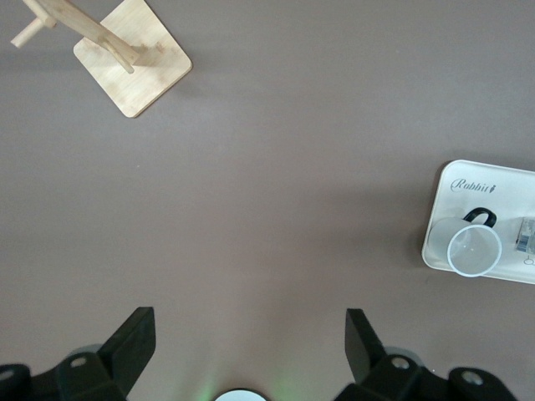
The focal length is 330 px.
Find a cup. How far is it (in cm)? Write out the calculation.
Location: (469, 246)
Opposite edges: (457, 218), (477, 275)
Size in the image = sqrt((477 - 457)**2 + (275 - 218)**2) = 60 px
True size ~ 10.9 cm
Distance = focal length * true size / size in the image = 330 * 10.9 / 60 = 60.0 cm
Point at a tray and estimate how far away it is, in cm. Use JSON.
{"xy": [471, 184], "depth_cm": 63.0}
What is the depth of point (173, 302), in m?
0.679
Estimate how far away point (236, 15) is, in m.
0.587
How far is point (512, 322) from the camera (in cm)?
68.1
